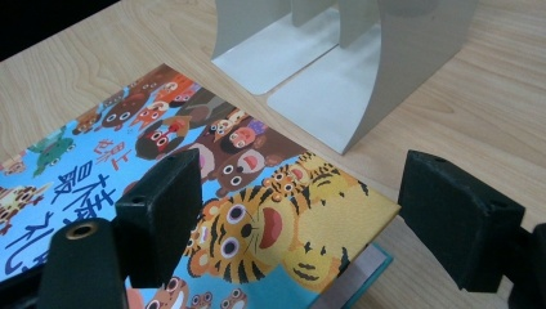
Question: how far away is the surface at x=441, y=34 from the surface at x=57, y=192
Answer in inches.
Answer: Close to 11.0 in.

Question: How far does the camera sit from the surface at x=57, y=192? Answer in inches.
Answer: Its depth is about 7.7 in.

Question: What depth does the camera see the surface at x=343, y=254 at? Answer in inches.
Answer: The camera is 3.8 in from the surface at x=343, y=254.

